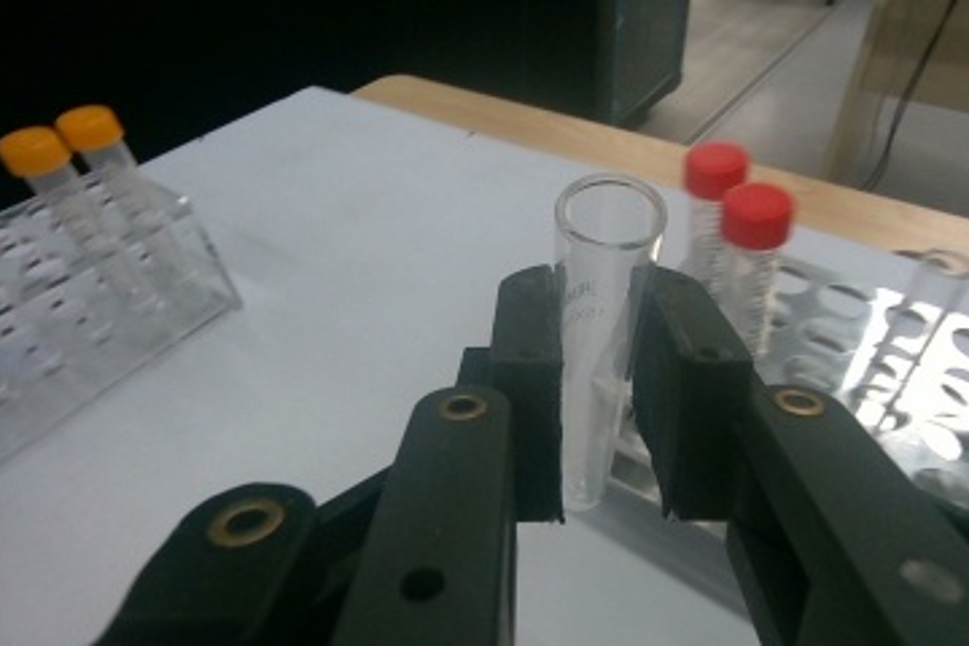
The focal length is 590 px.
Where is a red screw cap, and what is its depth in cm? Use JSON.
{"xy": [757, 203], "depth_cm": 16.7}
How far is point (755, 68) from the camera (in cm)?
231.5
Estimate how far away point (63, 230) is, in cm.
28.2
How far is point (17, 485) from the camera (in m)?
0.259
